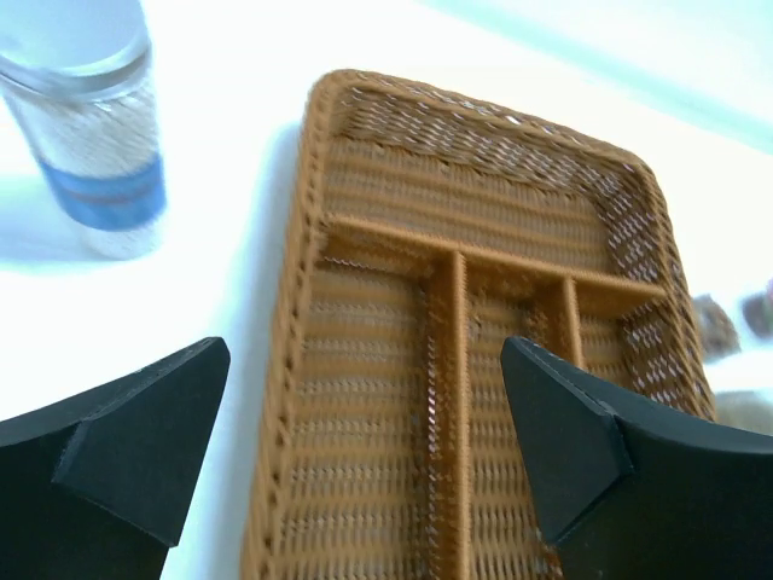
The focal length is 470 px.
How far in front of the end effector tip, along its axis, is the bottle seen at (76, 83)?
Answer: about 7.9 cm
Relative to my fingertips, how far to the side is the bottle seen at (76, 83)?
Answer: left 10.1 cm
